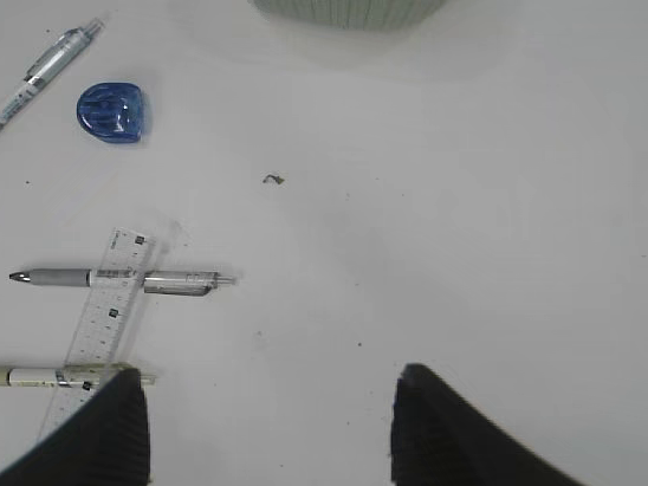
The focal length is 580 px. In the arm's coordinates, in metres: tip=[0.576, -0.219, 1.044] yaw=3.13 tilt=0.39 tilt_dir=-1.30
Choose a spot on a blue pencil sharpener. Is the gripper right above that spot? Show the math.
Blue pencil sharpener: pixel (110, 109)
Going straight down, the gripper lands at: (305, 279)
Gap right in the image ≈ -0.124 m
Gap up in the image ≈ 0.111 m
Image right, in the arm's axes = (cos(yaw), sin(yaw)) = (cos(3.13), sin(3.13)) = (-1.000, 0.012)
Image up, in the arm's axes = (-sin(yaw), cos(yaw)) = (-0.012, -1.000)
Move = gap right × image right + gap up × image up = -0.124 × (-1.000, 0.012) + 0.111 × (-0.012, -1.000) = (0.123, -0.112) m
Goal = tip + move = (0.576, -0.219) + (0.123, -0.112) = (0.699, -0.331) m
Distance to move = √(0.123² + (-0.112)²) = 0.166 m
Lined up (within 0.02 m)? 0.166 ≥ 0.02, so no
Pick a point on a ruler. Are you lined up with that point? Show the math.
Ruler: pixel (108, 308)
Going straight down, the gripper lands at: (305, 279)
Gap right in the image ≈ -0.128 m
Gap up in the image ≈ -0.017 m
Image right, in the arm's axes = (cos(yaw), sin(yaw)) = (cos(3.13), sin(3.13)) = (-1.000, 0.012)
Image up, in the arm's axes = (-sin(yaw), cos(yaw)) = (-0.012, -1.000)
Move = gap right × image right + gap up × image up = -0.128 × (-1.000, 0.012) + (-0.017) × (-0.012, -1.000) = (0.128, 0.015) m
Goal = tip + move = (0.576, -0.219) + (0.128, 0.015) = (0.704, -0.204) m
Distance to move = √(0.128² + 0.015²) = 0.129 m
Lined up (within 0.02 m)? 0.129 ≥ 0.02, so no
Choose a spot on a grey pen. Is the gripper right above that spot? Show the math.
Grey pen: pixel (73, 40)
Going straight down, the gripper lands at: (305, 279)
Gap right in the image ≈ -0.153 m
Gap up in the image ≈ 0.158 m
Image right, in the arm's axes = (cos(yaw), sin(yaw)) = (cos(3.13), sin(3.13)) = (-1.000, 0.012)
Image up, in the arm's axes = (-sin(yaw), cos(yaw)) = (-0.012, -1.000)
Move = gap right × image right + gap up × image up = -0.153 × (-1.000, 0.012) + 0.158 × (-0.012, -1.000) = (0.151, -0.160) m
Goal = tip + move = (0.576, -0.219) + (0.151, -0.160) = (0.727, -0.379) m
Distance to move = √(0.151² + (-0.160)²) = 0.220 m
Lined up (within 0.02 m)? 0.220 ≥ 0.02, so no
